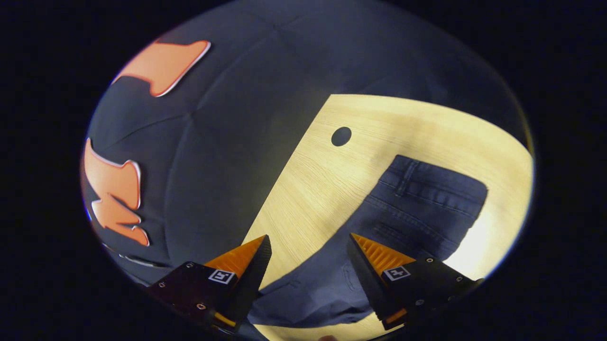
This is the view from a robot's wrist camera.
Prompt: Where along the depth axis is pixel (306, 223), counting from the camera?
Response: 32.5 centimetres

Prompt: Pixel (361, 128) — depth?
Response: 30.4 centimetres

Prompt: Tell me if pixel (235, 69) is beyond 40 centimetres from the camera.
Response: no

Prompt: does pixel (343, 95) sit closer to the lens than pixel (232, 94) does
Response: no

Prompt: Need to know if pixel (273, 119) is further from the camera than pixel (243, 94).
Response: yes

